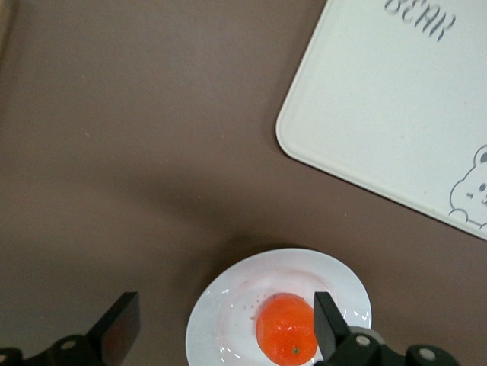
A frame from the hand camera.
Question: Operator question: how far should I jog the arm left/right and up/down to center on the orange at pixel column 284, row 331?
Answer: Right 5.2 cm; down 10.7 cm.

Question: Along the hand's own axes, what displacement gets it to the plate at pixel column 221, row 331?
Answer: Left 2.1 cm; down 13.4 cm; forward 18.8 cm.

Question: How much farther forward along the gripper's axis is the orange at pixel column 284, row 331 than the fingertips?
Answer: About 14.4 cm.

